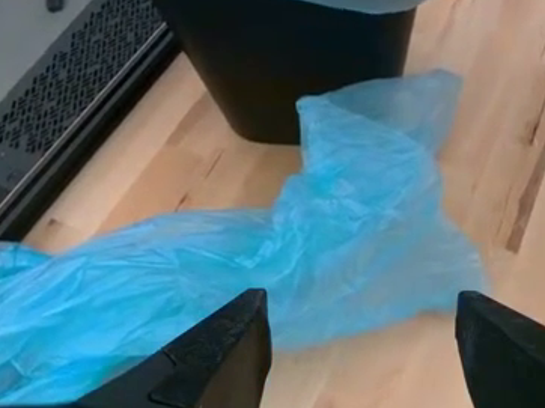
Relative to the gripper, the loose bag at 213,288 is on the left.
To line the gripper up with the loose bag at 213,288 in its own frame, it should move 6.7 cm left and 5.7 cm down.
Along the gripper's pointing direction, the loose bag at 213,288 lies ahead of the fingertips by 12.8 cm.
